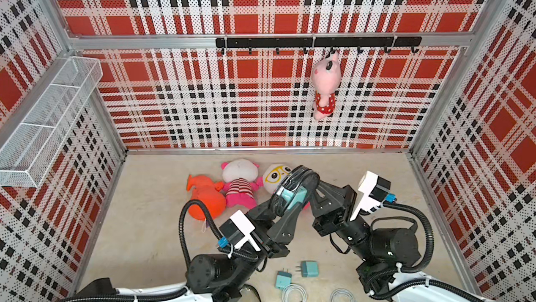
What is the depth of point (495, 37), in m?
0.867
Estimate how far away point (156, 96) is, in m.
1.093
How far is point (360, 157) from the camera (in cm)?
123.2
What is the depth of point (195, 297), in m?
0.549
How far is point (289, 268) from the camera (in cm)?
91.4
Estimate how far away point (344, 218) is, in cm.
54.9
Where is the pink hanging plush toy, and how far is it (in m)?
(326, 71), 0.913 m
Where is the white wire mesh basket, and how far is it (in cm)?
(56, 108), 81.4 cm
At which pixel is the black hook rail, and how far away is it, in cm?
(269, 42), 90.3 cm
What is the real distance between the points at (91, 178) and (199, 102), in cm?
45.9
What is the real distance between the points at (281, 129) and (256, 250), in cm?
78.6
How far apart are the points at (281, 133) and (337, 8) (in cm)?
51.7
